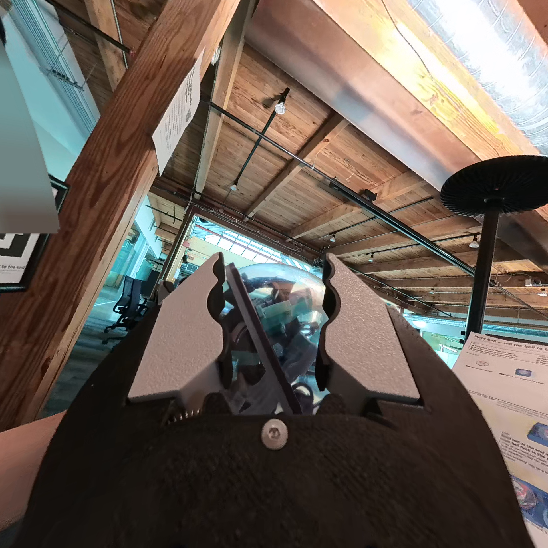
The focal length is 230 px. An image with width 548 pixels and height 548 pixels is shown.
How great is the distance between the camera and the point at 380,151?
2912 mm

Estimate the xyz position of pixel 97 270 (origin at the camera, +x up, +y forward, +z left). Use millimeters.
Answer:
(10, 735, 564)

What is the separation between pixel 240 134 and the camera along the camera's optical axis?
3.407 m

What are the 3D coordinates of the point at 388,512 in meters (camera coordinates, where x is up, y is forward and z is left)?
(-0.041, 0.040, -0.020)

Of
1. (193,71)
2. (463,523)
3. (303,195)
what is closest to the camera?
(463,523)

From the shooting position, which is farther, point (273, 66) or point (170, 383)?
point (273, 66)

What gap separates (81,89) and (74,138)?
0.893 meters

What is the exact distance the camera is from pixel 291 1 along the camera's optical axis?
4.333 feet

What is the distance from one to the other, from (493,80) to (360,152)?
181.0 centimetres

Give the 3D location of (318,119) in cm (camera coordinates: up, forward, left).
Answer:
(185.4, 275.8, -53.2)

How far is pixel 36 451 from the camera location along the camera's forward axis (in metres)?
0.302

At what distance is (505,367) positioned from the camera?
0.579 m

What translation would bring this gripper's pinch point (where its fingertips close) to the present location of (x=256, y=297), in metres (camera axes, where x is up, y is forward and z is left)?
(-0.031, 0.011, 0.013)

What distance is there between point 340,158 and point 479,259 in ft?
8.946

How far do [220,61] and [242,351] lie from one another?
2946 millimetres

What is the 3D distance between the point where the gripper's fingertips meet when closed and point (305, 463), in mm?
119

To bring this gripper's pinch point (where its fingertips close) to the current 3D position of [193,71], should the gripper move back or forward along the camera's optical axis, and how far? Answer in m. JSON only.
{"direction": "forward", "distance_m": 0.703}

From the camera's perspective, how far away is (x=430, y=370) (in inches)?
2.63

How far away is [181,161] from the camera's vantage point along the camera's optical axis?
4.595 m

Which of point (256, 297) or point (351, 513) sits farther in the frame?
point (256, 297)

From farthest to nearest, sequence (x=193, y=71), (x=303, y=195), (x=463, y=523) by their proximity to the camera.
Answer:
1. (x=303, y=195)
2. (x=193, y=71)
3. (x=463, y=523)

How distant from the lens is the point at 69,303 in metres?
0.682

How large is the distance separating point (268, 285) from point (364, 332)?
0.331ft

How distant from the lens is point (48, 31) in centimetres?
220.5

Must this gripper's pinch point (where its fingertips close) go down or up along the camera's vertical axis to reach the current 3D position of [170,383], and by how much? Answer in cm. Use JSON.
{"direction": "down", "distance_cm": 4.5}

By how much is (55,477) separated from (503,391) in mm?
798

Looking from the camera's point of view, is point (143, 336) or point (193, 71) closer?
point (143, 336)
